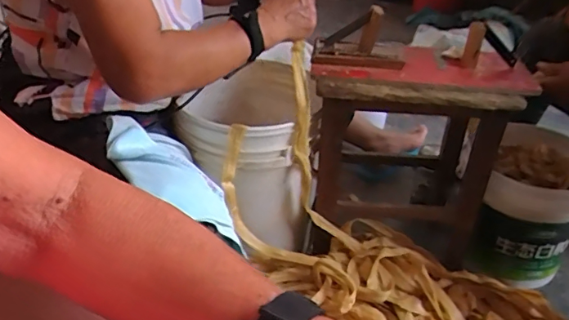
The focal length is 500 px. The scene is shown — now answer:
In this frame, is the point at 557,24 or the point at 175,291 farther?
the point at 557,24

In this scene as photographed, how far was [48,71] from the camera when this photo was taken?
843 mm

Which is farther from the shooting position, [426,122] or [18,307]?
[426,122]

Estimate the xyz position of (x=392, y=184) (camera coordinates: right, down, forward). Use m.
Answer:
(0.293, 0.065, 1.365)

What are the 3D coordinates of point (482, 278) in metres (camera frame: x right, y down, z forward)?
(0.394, 0.236, 1.002)

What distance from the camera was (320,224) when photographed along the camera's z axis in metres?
0.969

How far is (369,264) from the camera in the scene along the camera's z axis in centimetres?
93.3

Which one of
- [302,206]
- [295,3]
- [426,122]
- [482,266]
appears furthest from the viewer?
[426,122]

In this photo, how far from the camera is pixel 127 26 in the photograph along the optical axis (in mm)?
663

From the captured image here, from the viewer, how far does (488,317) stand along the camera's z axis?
918 mm

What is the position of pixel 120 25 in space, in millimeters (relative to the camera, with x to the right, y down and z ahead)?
(-216, -177, 664)

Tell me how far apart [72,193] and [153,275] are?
0.223 feet

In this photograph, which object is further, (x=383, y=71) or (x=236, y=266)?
(x=383, y=71)

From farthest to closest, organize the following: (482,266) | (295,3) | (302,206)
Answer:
(482,266) > (302,206) > (295,3)

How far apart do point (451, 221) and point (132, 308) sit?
2.770 ft

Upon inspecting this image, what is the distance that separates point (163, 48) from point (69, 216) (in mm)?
435

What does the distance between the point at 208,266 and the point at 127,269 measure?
1.73 inches

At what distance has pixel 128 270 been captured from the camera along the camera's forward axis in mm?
269

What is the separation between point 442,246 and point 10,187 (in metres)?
0.950

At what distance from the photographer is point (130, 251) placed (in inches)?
10.64

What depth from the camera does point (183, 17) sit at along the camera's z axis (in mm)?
933

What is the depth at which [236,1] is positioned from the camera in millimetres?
1050

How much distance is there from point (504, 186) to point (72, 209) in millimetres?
869
